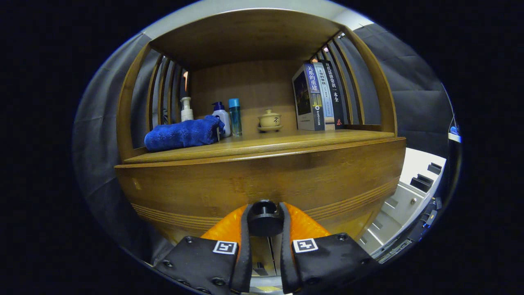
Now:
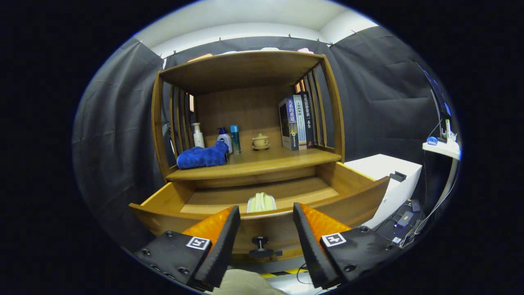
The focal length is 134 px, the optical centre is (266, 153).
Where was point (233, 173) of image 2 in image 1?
[218, 153]
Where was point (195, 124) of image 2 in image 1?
[185, 99]
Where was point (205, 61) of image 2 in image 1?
[203, 20]
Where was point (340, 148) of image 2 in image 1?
[391, 122]
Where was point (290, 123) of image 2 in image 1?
[312, 93]
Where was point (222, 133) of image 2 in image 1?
[217, 109]
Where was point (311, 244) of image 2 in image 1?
on the gripper
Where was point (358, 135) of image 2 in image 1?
hidden
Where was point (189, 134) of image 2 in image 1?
[175, 111]
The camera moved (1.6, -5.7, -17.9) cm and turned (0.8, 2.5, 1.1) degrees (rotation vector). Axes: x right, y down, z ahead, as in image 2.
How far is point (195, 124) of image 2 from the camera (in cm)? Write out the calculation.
Same point in image 1: (185, 99)
Lens distortion: too large to triangulate
Estimated depth ≈ 54.6 cm
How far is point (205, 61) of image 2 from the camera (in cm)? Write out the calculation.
Same point in image 1: (203, 20)
Lens distortion: too large to triangulate
Estimated depth ≈ 28.3 cm
